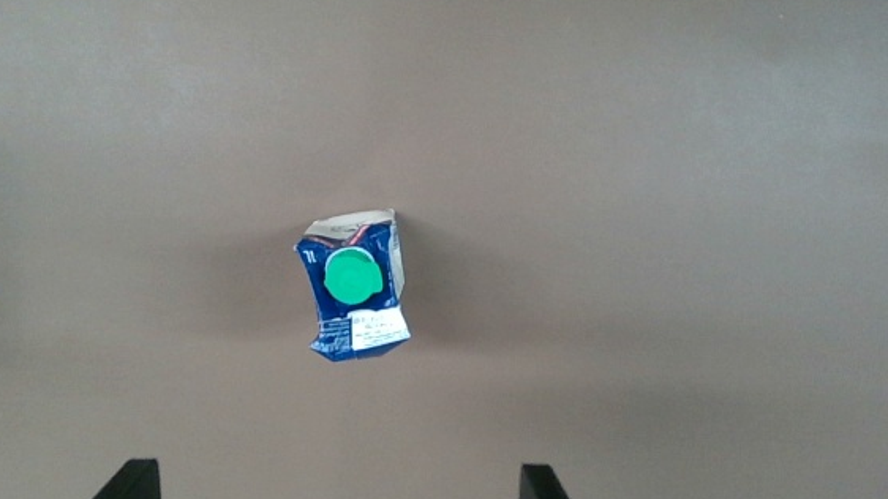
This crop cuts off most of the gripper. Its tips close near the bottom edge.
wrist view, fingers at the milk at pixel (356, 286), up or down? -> up
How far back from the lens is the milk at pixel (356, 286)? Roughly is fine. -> around 364 millimeters
